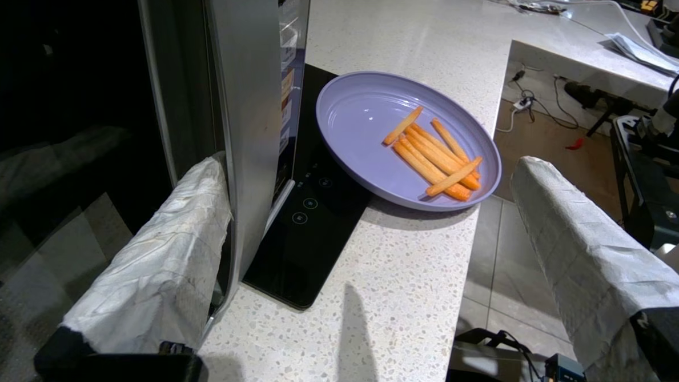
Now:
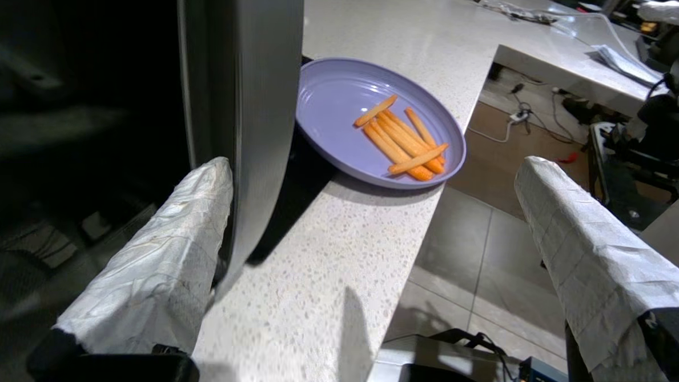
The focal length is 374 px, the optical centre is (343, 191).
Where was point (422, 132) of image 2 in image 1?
[452, 145]
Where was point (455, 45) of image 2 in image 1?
[469, 44]
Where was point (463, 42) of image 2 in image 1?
[476, 41]
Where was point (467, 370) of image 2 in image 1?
[492, 370]
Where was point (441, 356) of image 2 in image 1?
[465, 358]
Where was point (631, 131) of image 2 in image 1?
[658, 125]
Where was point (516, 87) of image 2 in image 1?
[517, 75]
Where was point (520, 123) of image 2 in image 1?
[524, 111]
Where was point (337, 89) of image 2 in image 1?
[361, 104]
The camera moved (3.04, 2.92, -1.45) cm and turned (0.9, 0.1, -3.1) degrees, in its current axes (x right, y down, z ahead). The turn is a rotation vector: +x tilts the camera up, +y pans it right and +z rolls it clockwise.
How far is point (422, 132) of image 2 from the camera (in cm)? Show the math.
In image 1: (452, 145)
Lens distortion: small
Corrected for the turn = (452, 145) rotated by (-0.9, -0.1, 3.1) degrees = (453, 157)
Disparity in x = 453 - 422 = 31 px
Pixels from centre = 453 - 343 = 110 px
Depth = (focal length · move right - pixels from centre · move ahead) / disparity = (374 · 3.04 - 110 · (-1.45)) / 31 = (1136.96 - (-159.5)) / 31 = 1296.46 / 31 = 41.8 cm
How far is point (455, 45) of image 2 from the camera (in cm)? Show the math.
In image 1: (469, 44)
Lens distortion: small
Corrected for the turn = (469, 44) rotated by (-0.9, -0.1, 3.1) degrees = (475, 58)
Disparity in x = 475 - 455 = 20 px
Pixels from centre = 475 - 343 = 132 px
Depth = (focal length · move right - pixels from centre · move ahead) / disparity = (374 · 3.04 - 132 · (-1.45)) / 20 = (1136.96 - (-191.4)) / 20 = 1328.36 / 20 = 66.4 cm
